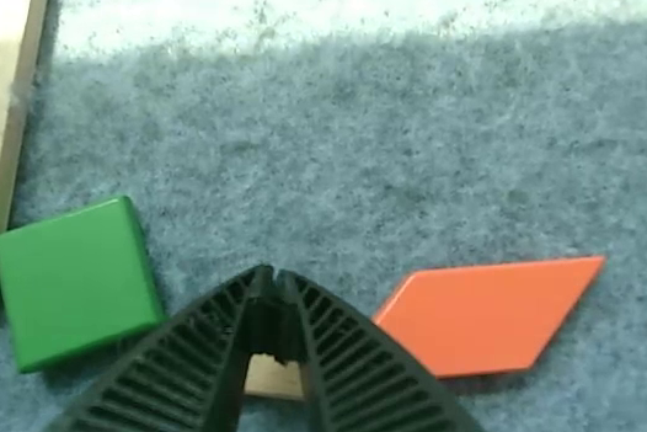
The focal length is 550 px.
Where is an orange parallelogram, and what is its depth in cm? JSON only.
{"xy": [488, 313], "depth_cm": 13.4}
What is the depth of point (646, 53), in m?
0.160
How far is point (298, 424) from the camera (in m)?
0.136
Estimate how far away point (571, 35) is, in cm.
16.2
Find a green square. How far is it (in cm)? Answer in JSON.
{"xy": [78, 281], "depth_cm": 13.6}
